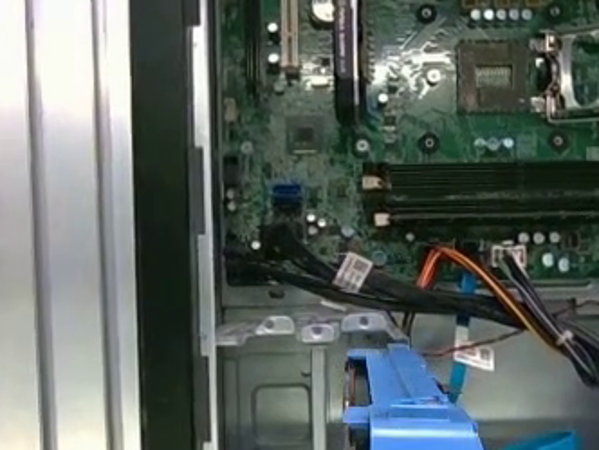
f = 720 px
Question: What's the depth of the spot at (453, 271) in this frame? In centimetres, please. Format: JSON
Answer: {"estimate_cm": 39.3}

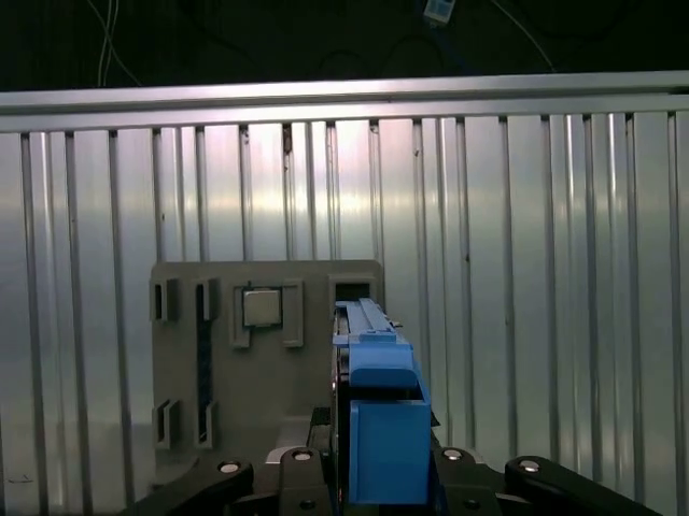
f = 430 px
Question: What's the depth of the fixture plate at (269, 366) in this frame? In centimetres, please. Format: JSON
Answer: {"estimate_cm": 38.4}

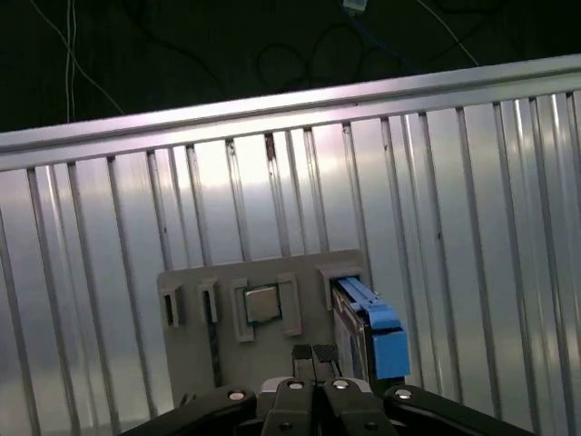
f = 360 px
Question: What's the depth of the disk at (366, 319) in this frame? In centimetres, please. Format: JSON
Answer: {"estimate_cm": 22.2}

